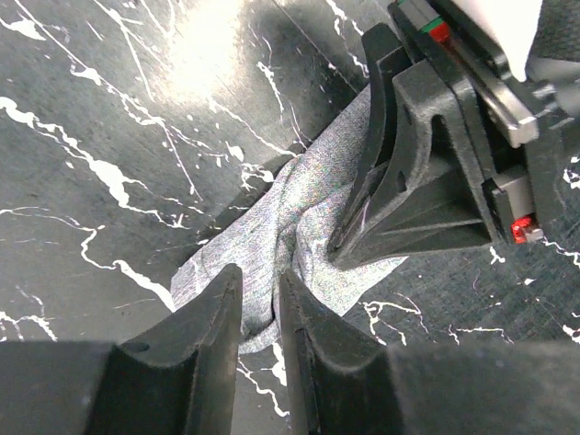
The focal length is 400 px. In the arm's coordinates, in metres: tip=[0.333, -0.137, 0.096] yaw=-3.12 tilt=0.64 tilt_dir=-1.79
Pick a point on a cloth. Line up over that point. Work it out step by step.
Cloth: at (276, 239)
Going straight down, the gripper lands at: (239, 227)
Offset right in the picture ≈ 0.018 m
Offset up in the picture ≈ -0.005 m
Picture right, in the arm's axes = (cos(yaw), sin(yaw)) = (cos(-3.12), sin(-3.12)) = (-1.000, -0.022)
Picture up, in the arm's axes = (-sin(yaw), cos(yaw)) = (0.022, -1.000)
Move = offset right × picture right + offset up × picture up = 0.018 × (-1.000, -0.022) + (-0.005) × (0.022, -1.000) = (-0.018, 0.005) m
New position = tip + move = (0.333, -0.137) + (-0.018, 0.005) = (0.315, -0.132) m
Length of the move = √((-0.018)² + 0.005²) = 0.019 m
Lined up before the move (within 0.02 m)? 0.019 < 0.02, so yes
